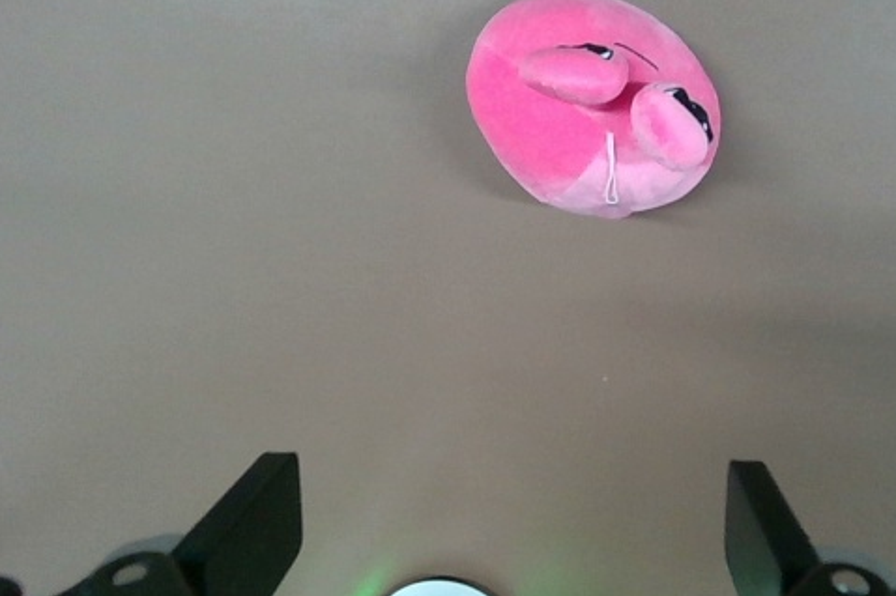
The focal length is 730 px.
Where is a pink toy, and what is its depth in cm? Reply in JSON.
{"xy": [593, 101], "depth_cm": 42.2}
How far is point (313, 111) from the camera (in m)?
0.601
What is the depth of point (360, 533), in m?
0.686
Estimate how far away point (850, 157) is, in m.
0.593
